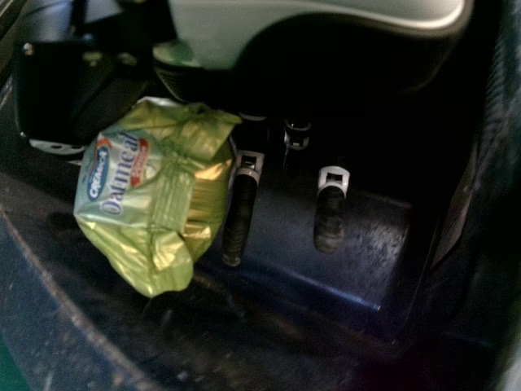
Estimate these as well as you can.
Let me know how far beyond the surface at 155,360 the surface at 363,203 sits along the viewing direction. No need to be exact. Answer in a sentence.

Along the optical axis, the surface at 363,203 is offset behind the surface at 155,360 by 269 mm.

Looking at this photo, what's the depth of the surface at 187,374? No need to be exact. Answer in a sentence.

In this image, the depth of the surface at 187,374 is roughly 62 mm.

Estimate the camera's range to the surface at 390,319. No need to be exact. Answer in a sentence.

The surface at 390,319 appears at a camera distance of 257 mm.

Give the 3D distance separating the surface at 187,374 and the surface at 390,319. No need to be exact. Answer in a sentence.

A straight line from the surface at 187,374 to the surface at 390,319 would be 257 mm long.

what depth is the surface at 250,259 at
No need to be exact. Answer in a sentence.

The distance from the camera to the surface at 250,259 comes out to 353 mm.

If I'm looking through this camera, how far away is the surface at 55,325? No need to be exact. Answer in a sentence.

Relative to the camera, the surface at 55,325 sits at a depth of 60 mm.

